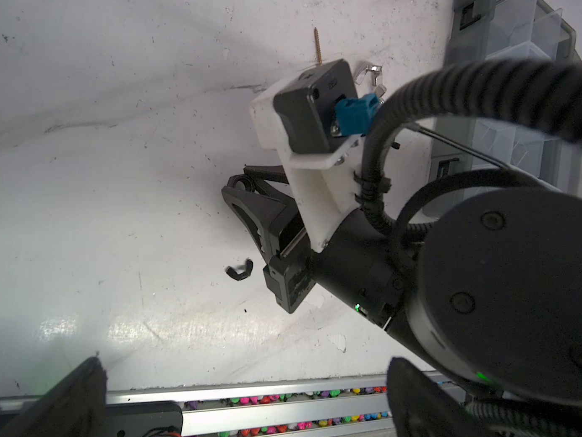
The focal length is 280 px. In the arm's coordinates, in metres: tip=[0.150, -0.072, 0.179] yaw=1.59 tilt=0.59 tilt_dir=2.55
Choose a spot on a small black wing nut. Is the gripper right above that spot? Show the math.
Small black wing nut: pixel (240, 271)
Where the gripper would land: (177, 276)
Offset right in the picture ≈ 0.060 m
Offset up in the picture ≈ 0.001 m
Picture right, in the arm's axes = (cos(yaw), sin(yaw)) = (cos(1.59), sin(1.59)) = (-0.019, 1.000)
Picture up, in the arm's axes = (-sin(yaw), cos(yaw)) = (-1.000, -0.019)
Move = offset right × picture right + offset up × picture up = 0.060 × (-0.019, 1.000) + 0.001 × (-1.000, -0.019) = (-0.002, 0.060) m
Target = tip + move = (0.150, -0.072) + (-0.002, 0.060) = (0.148, -0.012) m
Length of the move = √((-0.002)² + 0.060²) = 0.060 m
Lined up (within 0.02 m)? 0.060 ≥ 0.02, so no
